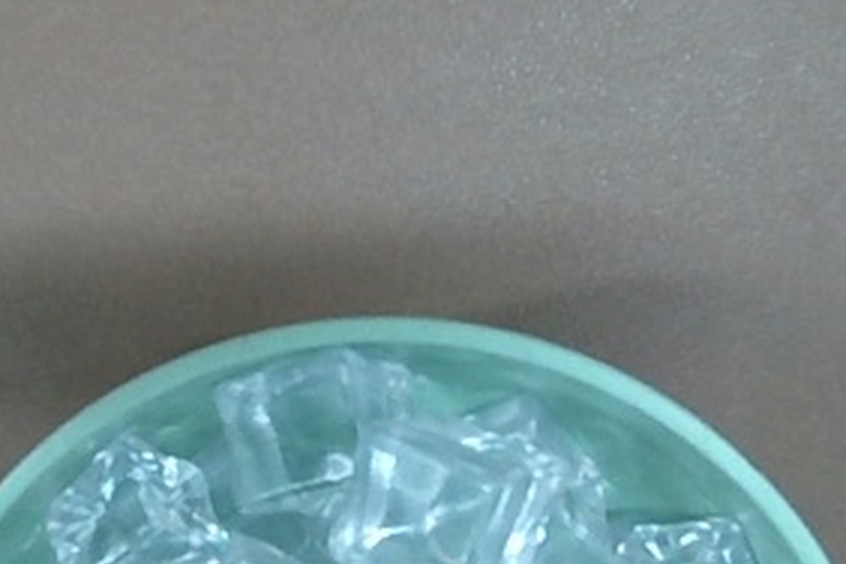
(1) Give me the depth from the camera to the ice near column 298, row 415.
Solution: 7 in.
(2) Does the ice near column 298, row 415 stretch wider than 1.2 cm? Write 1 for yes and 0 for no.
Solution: 1
